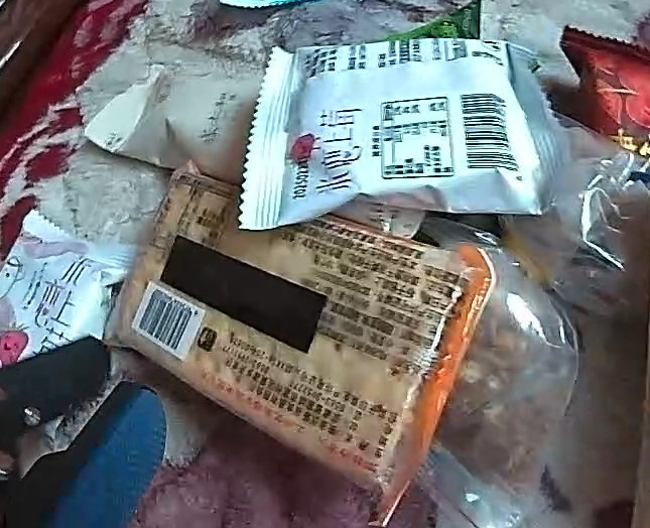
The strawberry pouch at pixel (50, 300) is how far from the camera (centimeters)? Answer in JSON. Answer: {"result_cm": 19.5}
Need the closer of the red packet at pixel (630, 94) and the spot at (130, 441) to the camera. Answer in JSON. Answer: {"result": "spot at (130, 441)"}
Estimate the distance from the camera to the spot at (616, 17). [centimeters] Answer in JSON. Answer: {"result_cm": 23.5}
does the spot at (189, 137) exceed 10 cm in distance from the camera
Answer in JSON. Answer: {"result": true}
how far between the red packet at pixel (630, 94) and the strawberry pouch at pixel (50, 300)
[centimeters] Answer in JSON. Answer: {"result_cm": 20.4}
